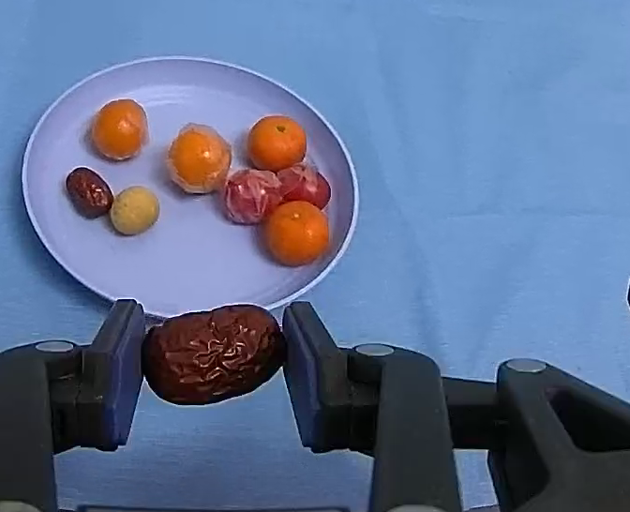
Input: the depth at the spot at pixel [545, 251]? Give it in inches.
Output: approximately 18.1 inches
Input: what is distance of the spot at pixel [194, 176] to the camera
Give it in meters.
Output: approximately 0.400 meters
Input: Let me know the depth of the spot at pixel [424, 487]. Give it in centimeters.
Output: approximately 7.3 centimeters
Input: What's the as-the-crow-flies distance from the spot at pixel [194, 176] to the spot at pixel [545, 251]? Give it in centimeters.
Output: approximately 24.0 centimeters
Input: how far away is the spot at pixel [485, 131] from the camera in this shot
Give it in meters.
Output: approximately 0.515 meters
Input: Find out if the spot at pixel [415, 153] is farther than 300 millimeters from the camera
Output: yes
